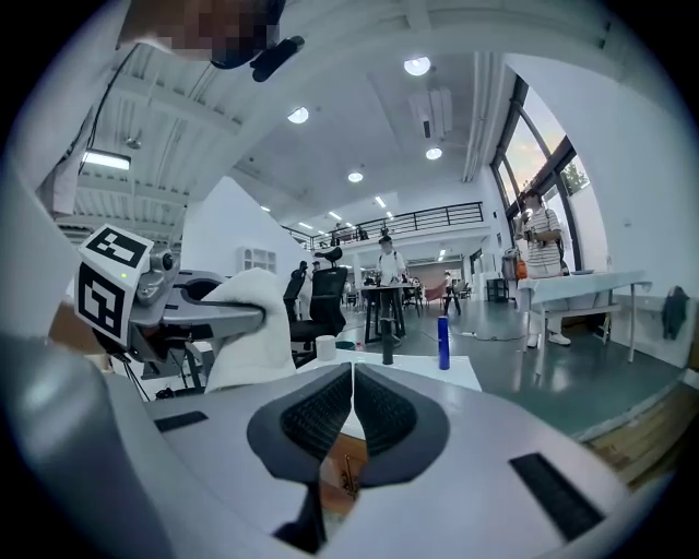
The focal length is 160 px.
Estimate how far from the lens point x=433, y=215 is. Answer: 612.1 cm
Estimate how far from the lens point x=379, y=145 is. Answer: 489.3 cm
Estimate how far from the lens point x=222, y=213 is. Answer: 310.3 cm
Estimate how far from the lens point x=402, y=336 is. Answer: 252.7 cm
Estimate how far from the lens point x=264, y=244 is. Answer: 427.7 cm
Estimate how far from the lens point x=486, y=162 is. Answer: 397.6 cm
